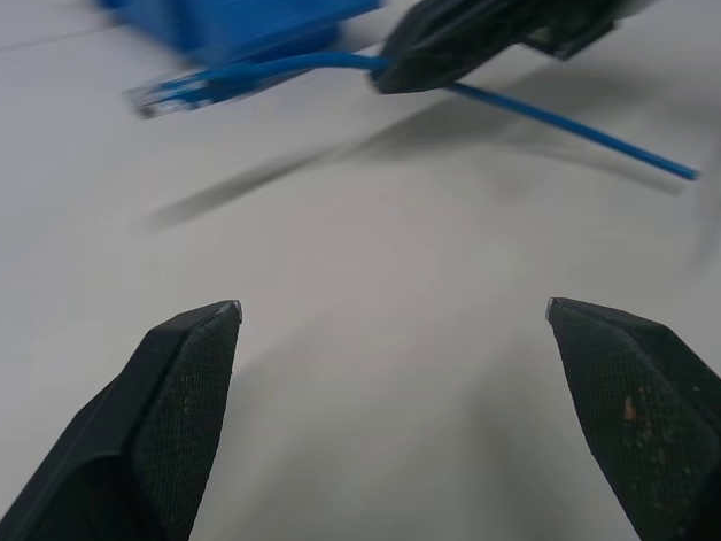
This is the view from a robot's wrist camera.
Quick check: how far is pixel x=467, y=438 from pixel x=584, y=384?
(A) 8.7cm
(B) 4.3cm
(B) 4.3cm

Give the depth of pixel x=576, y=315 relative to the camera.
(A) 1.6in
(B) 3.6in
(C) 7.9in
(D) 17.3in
(B) 3.6in

